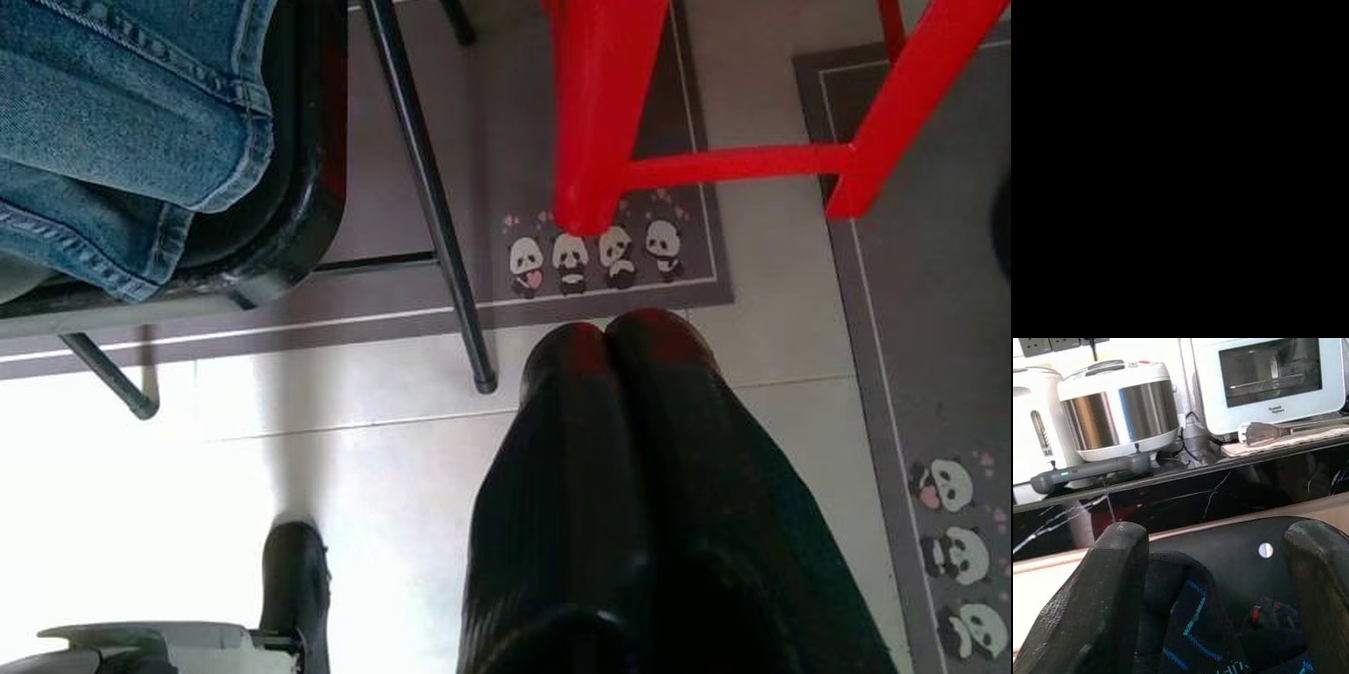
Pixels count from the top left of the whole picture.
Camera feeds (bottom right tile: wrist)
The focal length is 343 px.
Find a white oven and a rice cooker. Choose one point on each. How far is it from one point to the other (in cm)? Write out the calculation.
White oven: pixel (1270, 368), depth ≈ 69.3 cm
Rice cooker: pixel (1119, 409), depth ≈ 63.6 cm
Gap in the image plane ≈ 30.9 cm
Depth gap = 69.3 − 63.6 = 5.7 cm
Total distance = √(gap in the image plane² + depth gap²) = √(30.9² + 5.7²) = 31.4 cm
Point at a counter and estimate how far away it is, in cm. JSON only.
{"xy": [1202, 489], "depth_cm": 52.6}
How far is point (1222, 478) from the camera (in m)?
0.523
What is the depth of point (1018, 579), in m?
0.568
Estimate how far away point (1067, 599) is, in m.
0.064
